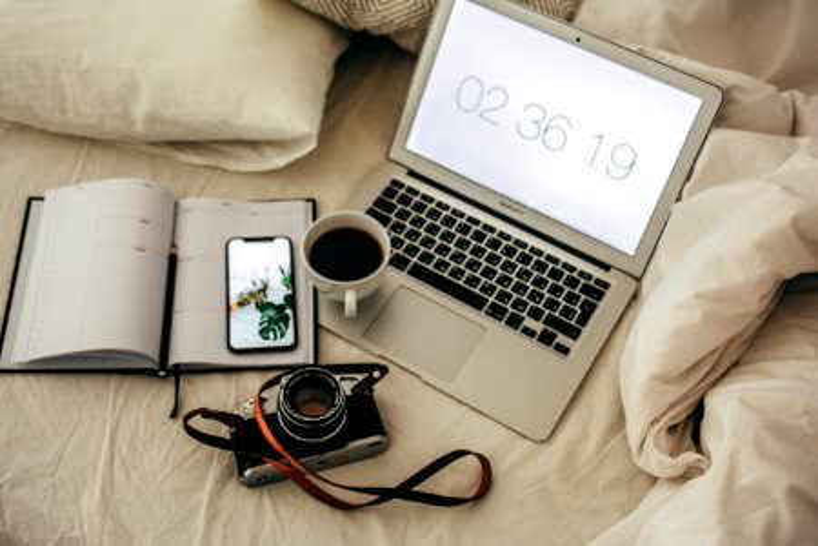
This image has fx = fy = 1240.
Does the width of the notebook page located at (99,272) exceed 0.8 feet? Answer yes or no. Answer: No.
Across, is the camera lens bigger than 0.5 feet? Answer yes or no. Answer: No.
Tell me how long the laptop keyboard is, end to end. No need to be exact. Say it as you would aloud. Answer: One foot.
